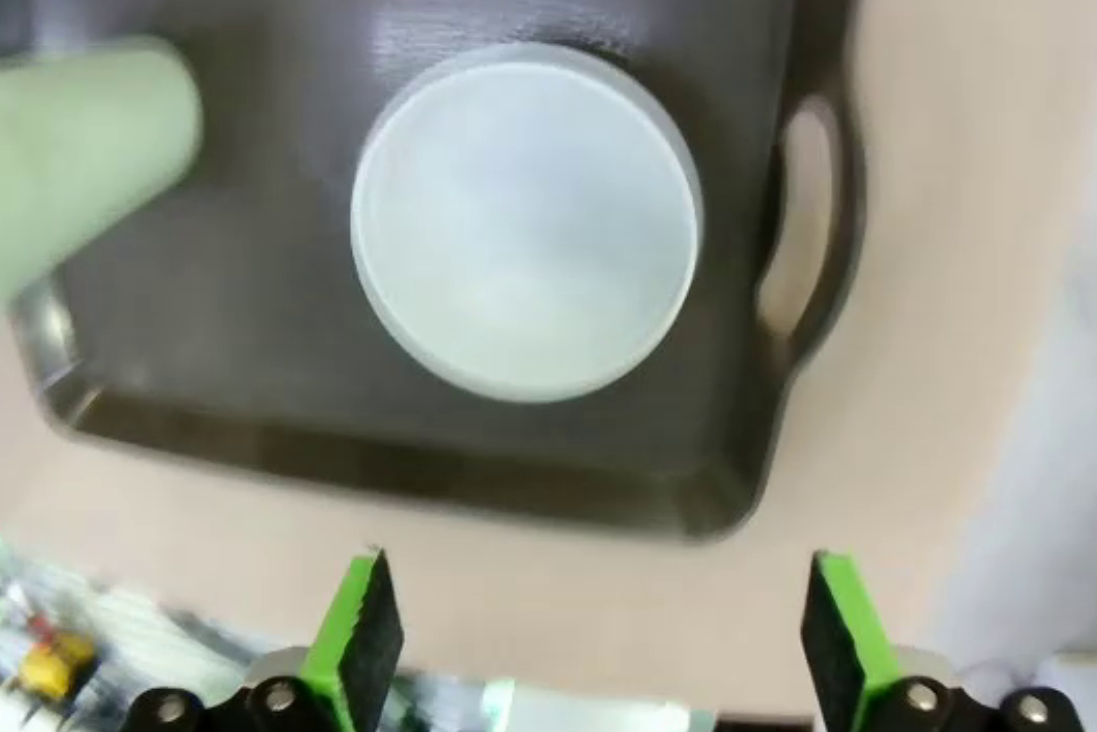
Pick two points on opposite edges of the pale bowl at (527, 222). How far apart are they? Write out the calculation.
Actual size ≈ 11.5 cm
Edge pixels: (351, 222), (704, 222)
Apparent size = 704 - 351 = 353 px
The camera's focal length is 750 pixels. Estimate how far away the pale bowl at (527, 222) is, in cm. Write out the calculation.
Depth = focal length · actual size / apparent size = 750 · 11.5 / 353 = 24.4 cm
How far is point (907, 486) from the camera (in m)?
0.333
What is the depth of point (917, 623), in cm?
37.7
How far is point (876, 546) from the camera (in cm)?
35.3
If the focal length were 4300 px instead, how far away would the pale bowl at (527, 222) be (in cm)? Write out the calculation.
Depth = focal length · actual size / apparent size = 4300 · 11.5 / 353 = 140.1 cm
